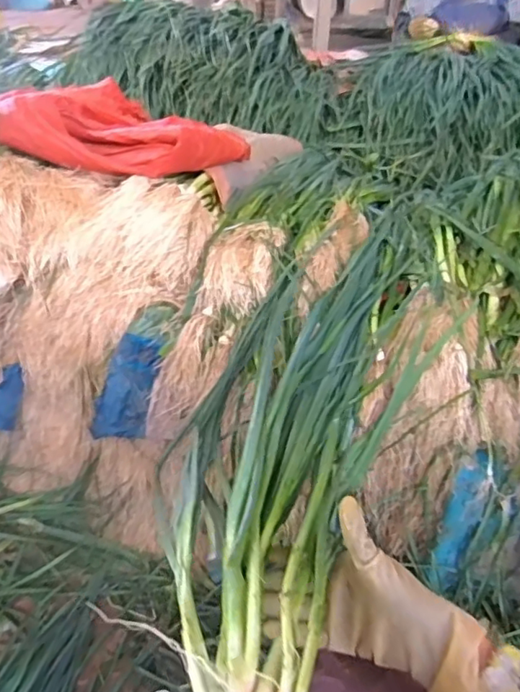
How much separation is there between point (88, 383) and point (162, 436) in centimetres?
16.5

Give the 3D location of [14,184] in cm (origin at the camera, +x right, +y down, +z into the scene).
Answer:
(-38.9, -25.7, 86.9)

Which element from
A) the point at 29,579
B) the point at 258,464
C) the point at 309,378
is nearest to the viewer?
the point at 258,464

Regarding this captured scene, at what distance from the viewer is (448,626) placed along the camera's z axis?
42.6 cm

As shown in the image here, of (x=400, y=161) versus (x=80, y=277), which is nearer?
(x=80, y=277)

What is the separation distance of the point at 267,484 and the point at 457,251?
509 millimetres

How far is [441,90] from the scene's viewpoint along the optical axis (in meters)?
1.580

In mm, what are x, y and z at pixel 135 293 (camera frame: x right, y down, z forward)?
(-197, -84, 871)

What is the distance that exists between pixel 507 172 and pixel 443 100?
651 mm

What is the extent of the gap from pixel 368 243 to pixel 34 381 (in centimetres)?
64.5

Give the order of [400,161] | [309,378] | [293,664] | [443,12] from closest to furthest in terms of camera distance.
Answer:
[293,664] < [309,378] < [400,161] < [443,12]

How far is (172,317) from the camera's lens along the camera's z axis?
2.837ft

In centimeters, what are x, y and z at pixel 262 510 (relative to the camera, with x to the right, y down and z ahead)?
(0.3, 15.0, 50.9)

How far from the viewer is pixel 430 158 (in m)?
1.532

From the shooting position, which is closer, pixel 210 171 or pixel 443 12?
pixel 210 171

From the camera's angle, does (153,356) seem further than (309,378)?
Yes

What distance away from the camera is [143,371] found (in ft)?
2.837

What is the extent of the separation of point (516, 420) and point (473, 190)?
0.539m

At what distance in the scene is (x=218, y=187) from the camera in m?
0.985

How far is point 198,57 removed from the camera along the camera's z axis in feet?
5.191

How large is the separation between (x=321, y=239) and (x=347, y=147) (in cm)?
85.8

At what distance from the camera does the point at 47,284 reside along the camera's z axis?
880 millimetres

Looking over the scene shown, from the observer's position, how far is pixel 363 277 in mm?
860
